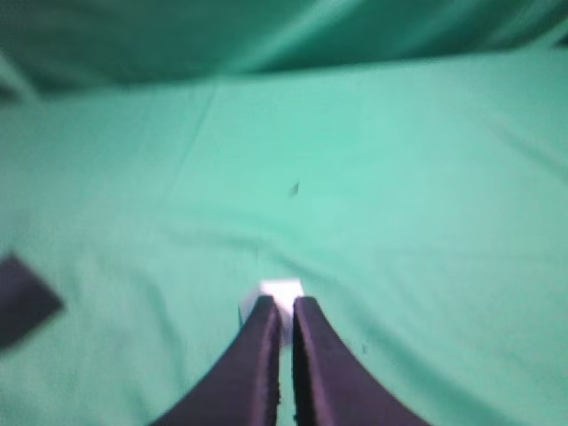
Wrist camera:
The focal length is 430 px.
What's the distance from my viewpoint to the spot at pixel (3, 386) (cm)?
~37 centimeters

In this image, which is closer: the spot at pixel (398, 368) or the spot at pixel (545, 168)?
the spot at pixel (398, 368)

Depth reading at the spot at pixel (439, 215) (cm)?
~40 centimeters

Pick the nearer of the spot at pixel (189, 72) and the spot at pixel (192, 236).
the spot at pixel (192, 236)

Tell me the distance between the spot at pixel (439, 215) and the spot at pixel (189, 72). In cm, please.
~44 centimeters

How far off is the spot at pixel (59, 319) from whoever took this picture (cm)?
~41 centimeters

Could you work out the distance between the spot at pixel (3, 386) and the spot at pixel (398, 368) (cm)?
~33 centimeters

